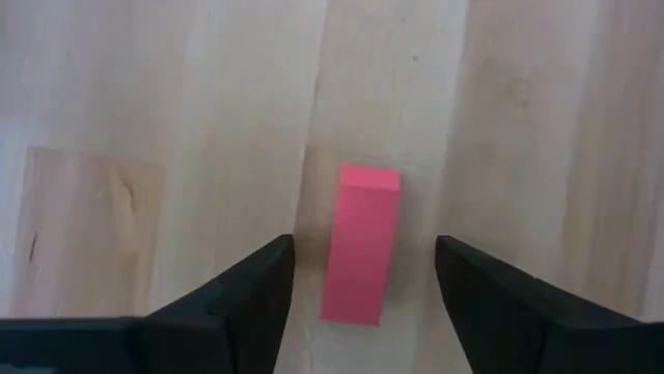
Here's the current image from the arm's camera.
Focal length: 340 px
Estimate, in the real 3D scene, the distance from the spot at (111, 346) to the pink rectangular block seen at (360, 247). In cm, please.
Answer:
7.3
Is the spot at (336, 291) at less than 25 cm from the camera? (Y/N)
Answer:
Y
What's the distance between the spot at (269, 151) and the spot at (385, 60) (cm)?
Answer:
5.1
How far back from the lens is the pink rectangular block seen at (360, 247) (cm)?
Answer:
10.2
